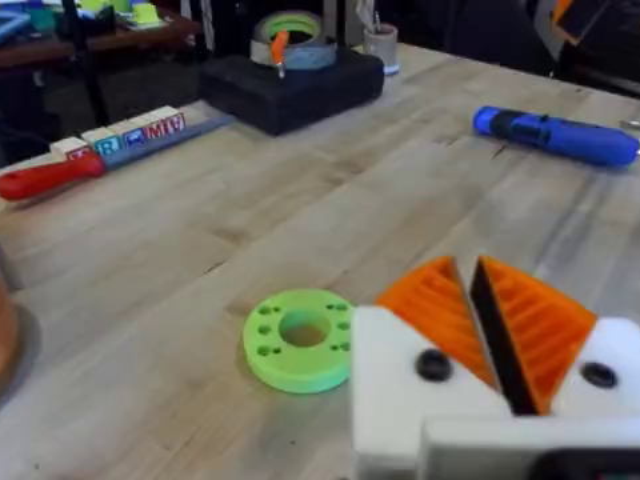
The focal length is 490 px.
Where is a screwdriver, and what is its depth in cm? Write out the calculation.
Location: (558, 136)
Opposite edges: (472, 120), (638, 153)
Size in the image = √((638 - 472)² + (153 - 120)²) = 169 px
Actual size ≈ 20.6 cm
Depth = focal length · actual size / size in the image = 490 · 20.6 / 169 = 59.7 cm
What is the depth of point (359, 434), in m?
0.095
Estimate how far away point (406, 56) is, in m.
0.961
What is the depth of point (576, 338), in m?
0.121
